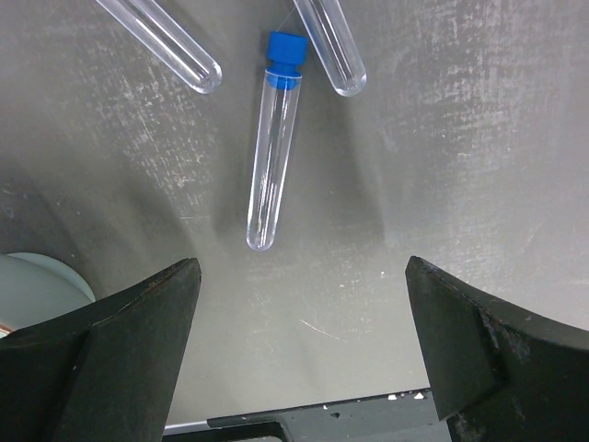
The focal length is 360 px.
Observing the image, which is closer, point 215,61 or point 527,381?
point 527,381

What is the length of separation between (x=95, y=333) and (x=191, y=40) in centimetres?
9.8

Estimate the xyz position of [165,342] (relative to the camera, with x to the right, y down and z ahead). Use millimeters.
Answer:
(-43, 38, 114)

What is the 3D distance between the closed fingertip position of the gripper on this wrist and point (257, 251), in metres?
0.031

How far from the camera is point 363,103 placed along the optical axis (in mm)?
136

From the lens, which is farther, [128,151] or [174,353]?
[128,151]

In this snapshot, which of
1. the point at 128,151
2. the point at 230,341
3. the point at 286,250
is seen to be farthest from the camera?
the point at 230,341

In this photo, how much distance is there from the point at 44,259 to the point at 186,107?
10.4 centimetres

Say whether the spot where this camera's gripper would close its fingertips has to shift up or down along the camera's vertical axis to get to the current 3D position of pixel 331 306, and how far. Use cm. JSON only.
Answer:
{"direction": "down", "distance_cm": 2.6}

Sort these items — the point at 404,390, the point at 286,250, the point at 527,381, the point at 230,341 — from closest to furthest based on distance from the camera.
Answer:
the point at 527,381 < the point at 286,250 < the point at 230,341 < the point at 404,390

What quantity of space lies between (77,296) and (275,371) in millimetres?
120

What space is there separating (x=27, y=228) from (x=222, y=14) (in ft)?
0.433

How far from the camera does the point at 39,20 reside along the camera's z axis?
0.396 feet

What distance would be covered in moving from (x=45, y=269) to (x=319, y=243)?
121 mm

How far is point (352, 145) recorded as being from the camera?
0.473 feet

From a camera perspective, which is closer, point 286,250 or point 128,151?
point 128,151

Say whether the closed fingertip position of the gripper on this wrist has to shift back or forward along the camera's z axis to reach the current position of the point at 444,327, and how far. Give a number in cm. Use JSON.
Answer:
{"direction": "back", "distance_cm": 4.1}

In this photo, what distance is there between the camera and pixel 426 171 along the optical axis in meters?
0.150

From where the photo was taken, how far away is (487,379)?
0.083 m

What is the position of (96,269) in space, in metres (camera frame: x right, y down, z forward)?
(-0.101, 0.024, 0.177)

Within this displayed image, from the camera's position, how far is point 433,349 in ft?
0.389

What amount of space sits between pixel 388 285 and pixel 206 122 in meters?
0.117

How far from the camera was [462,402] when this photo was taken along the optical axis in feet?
0.317

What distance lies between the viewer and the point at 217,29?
0.400 feet

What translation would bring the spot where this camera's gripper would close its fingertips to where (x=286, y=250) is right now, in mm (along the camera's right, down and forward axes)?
(-7, -5, 22)

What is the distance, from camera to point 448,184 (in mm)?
153

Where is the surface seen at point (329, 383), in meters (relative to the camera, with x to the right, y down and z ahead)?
(0.019, 0.102, 0.226)
